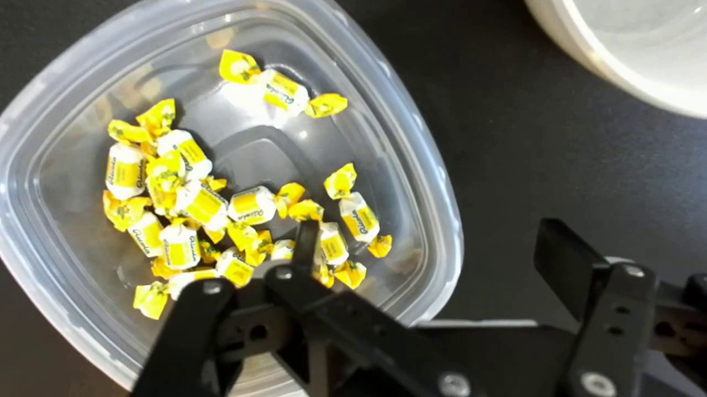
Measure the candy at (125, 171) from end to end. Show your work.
Actual span ≈ 2.8 cm
Opposite edges: (123, 200), (127, 146)
Apparent span = √((127 - 123)² + (200 - 146)²) = 54 px
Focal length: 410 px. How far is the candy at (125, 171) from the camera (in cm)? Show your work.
Distance = focal length · actual span / apparent span = 410 · 2.8 / 54 = 21.3 cm
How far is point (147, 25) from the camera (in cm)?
16.8
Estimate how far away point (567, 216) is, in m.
0.245
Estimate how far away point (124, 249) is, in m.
0.224
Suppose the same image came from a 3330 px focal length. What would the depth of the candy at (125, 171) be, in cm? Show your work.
Distance = focal length · actual span / apparent span = 3330 · 2.8 / 54 = 172.7 cm
